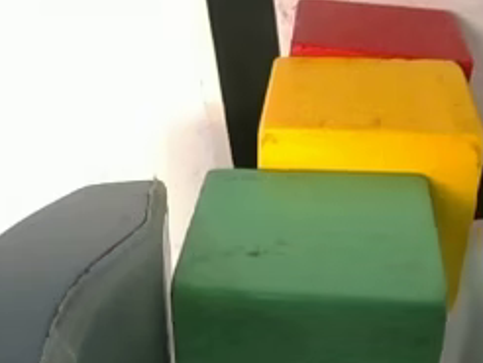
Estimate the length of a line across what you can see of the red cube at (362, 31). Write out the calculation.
Physical span ≈ 4.1 cm
Edge pixels: (296, 22), (470, 47)
Span in the image = √((470 − 296)² + (47 − 22)²) = 176 px
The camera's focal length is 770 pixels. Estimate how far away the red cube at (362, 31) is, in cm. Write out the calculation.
Distance from the camera = focal length × physical span ÷ span in the image = 770 × 4.1 ÷ 176 = 17.9 cm
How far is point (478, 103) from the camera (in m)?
0.211
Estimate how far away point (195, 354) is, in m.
0.119
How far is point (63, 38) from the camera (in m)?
0.224
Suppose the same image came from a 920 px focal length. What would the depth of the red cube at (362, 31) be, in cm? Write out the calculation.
Distance from the camera = focal length × physical span ÷ span in the image = 920 × 4.1 ÷ 176 = 21.4 cm
